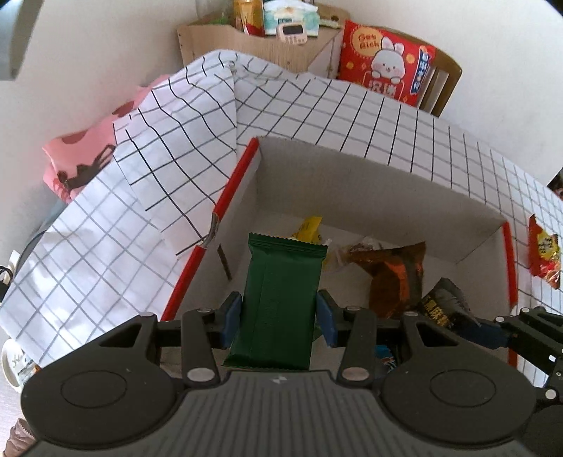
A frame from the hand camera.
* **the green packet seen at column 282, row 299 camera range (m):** 0.138
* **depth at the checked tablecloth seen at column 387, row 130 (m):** 0.411
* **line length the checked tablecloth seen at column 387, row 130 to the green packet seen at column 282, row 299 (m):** 0.396
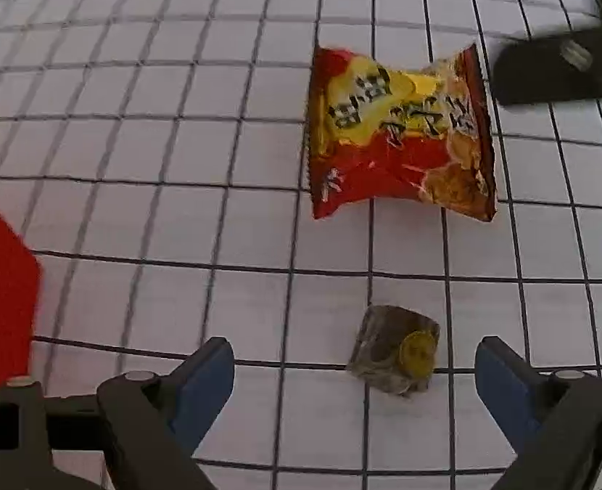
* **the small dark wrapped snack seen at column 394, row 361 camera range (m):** 0.216
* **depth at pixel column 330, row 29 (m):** 0.346
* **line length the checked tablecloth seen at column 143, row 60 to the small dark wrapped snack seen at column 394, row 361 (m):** 0.253
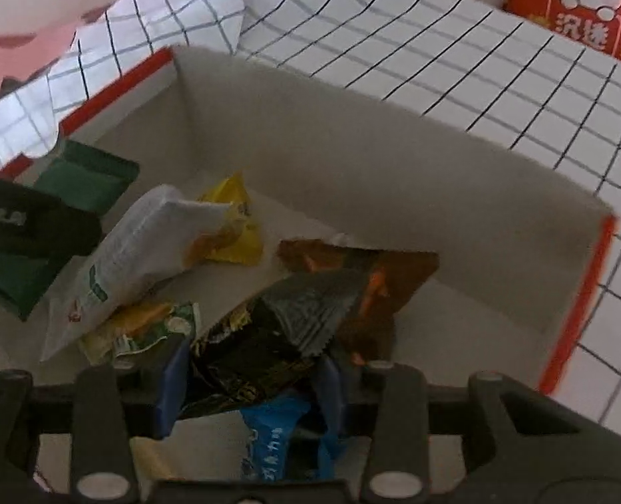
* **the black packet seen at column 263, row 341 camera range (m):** 0.119
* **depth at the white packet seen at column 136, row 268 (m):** 0.254
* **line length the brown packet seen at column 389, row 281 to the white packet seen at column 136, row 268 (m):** 0.132
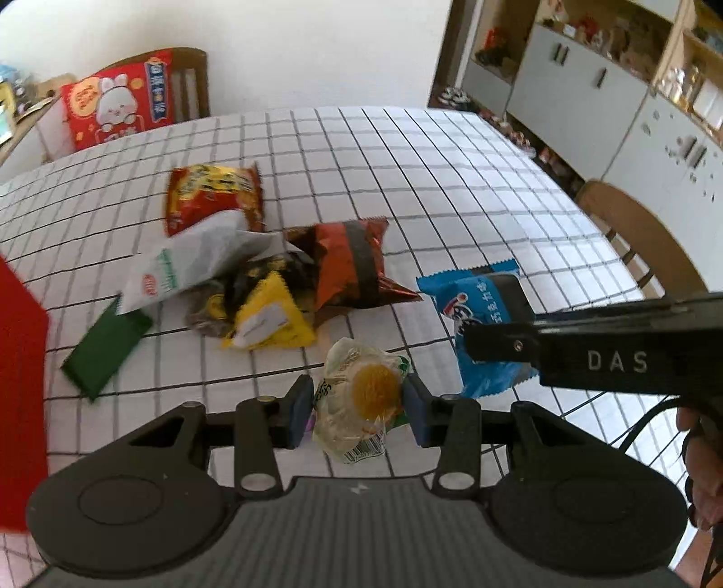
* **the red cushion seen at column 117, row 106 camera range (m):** 0.652
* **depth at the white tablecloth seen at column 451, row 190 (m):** 0.383
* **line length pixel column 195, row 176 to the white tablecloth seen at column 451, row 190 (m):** 0.285
